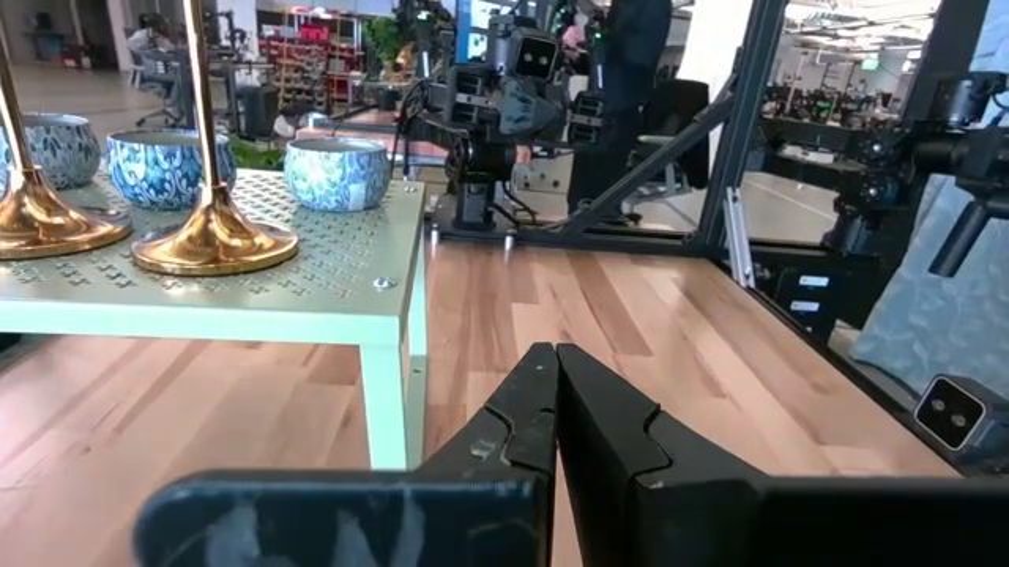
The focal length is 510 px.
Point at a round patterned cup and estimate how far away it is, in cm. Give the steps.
Position in the image: (338, 172)
Endpoints: (286, 174), (390, 174)
Size in pixels = 390 − 286 = 104 px
True size ≈ 5.9 cm
Distance from the camera = focal length × true size / size in pixels = 510 × 5.9 / 104 = 28.9 cm
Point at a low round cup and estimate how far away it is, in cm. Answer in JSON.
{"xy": [60, 139], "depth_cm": 28.4}
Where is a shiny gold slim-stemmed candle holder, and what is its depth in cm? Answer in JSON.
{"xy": [223, 244], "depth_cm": 20.5}
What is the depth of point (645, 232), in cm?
82.2
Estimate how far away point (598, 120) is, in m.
0.596
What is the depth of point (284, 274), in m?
0.207
